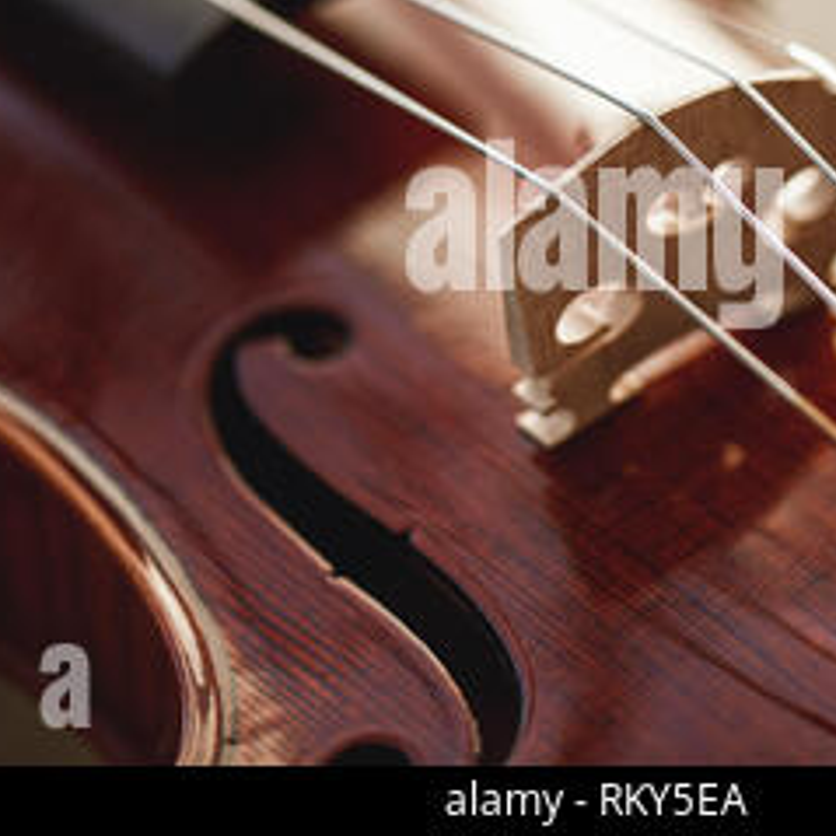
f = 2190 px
[INFO] camera-to-f-hole at <365, 533> distance: 21 centimeters.
[INFO] point-to-point distance the violin bridge at <680, 239>–the f-hole at <365, 533>: 4 centimeters.
